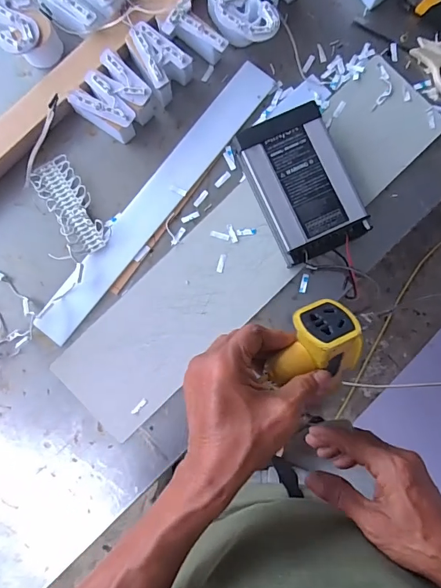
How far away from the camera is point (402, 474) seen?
33.2 cm

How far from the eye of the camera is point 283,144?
0.52m

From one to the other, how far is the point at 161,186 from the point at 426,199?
35.3 centimetres

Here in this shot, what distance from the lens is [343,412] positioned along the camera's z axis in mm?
1295

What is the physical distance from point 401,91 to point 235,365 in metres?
0.48

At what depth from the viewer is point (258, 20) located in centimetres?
54.1

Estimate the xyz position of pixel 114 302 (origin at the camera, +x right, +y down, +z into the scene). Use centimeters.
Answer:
(-14.0, 1.2, 55.5)

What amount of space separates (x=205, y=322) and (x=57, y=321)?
0.631 ft

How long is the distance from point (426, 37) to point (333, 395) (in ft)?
3.27

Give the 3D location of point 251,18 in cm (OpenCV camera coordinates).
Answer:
(4.0, -35.9, 54.6)

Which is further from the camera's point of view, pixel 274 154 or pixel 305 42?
pixel 305 42

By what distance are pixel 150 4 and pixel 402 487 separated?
1.981ft

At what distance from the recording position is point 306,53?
0.57 metres

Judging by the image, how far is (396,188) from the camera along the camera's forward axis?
0.56m

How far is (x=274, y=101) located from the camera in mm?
572

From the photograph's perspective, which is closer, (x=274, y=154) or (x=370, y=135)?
(x=274, y=154)

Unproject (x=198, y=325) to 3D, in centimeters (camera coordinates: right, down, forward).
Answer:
(-2.9, 4.2, 55.1)

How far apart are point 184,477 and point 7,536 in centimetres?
37.4

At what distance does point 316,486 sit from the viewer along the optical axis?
357 mm

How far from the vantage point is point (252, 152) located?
515 millimetres
